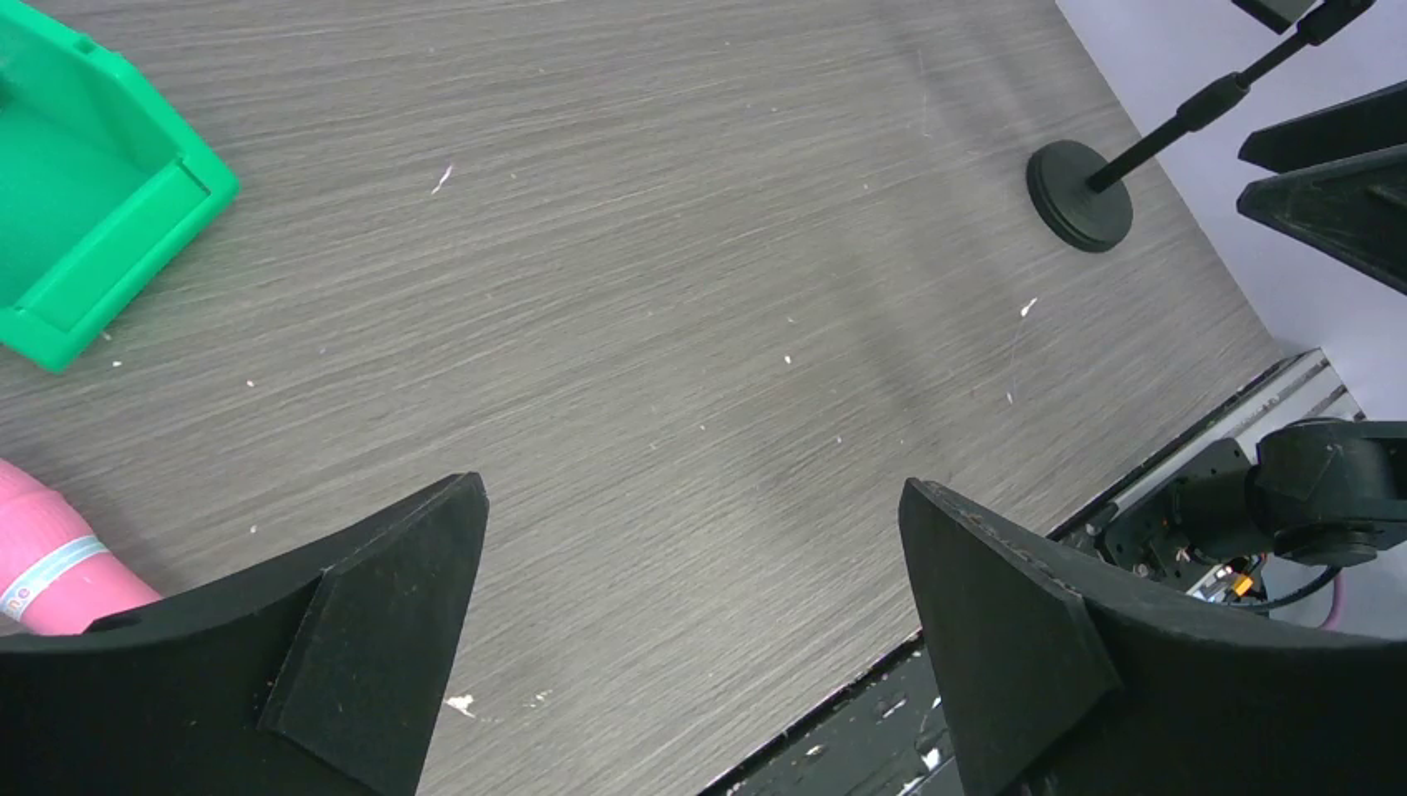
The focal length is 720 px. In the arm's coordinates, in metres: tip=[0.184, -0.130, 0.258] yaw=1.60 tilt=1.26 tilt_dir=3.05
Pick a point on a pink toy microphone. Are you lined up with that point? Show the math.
Pink toy microphone: pixel (65, 581)
Where the gripper would land, going straight down: (525, 601)
Offset right in the image ≈ -0.180 m
Offset up in the image ≈ -0.003 m
Image right, in the arm's axes = (cos(yaw), sin(yaw)) = (cos(1.60), sin(1.60)) = (-0.029, 1.000)
Image up, in the arm's axes = (-sin(yaw), cos(yaw)) = (-1.000, -0.029)
Move = offset right × image right + offset up × image up = -0.180 × (-0.029, 1.000) + (-0.003) × (-1.000, -0.029) = (0.008, -0.180) m
Goal = tip + move = (0.184, -0.130) + (0.008, -0.180) = (0.192, -0.310) m
Distance to move = √(0.008² + (-0.180)²) = 0.180 m
Lined up (within 0.02 m)? 0.180 ≥ 0.02, so no
